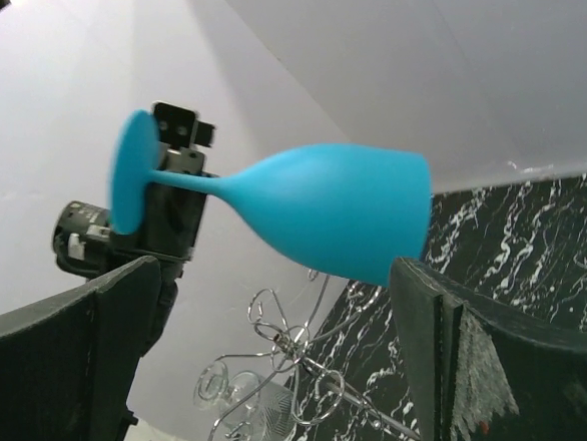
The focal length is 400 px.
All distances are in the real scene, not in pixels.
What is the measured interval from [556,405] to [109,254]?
373 millimetres

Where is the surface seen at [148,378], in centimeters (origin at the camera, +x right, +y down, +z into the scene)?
(-30.4, 33.2, 82.6)

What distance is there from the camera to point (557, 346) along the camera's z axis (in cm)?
6.1

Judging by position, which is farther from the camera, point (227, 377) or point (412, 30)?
point (412, 30)

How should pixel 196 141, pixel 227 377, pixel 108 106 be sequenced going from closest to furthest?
pixel 196 141
pixel 227 377
pixel 108 106

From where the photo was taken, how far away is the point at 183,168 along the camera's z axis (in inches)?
12.78

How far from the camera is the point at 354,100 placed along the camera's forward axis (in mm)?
971

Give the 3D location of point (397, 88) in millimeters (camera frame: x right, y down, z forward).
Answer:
(230, -291, 868)

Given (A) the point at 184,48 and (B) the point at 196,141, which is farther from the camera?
(A) the point at 184,48

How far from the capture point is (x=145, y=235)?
27.8 cm

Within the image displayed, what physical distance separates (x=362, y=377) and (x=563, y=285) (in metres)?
0.39

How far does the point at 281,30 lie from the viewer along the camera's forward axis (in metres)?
0.92

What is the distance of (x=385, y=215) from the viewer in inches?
8.08

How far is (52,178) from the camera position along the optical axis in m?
0.76

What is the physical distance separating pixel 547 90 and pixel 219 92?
0.66 metres

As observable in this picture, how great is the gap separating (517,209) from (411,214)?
0.69 metres

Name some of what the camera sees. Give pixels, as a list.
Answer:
- blue wine glass [340,215]

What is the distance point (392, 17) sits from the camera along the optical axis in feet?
2.44
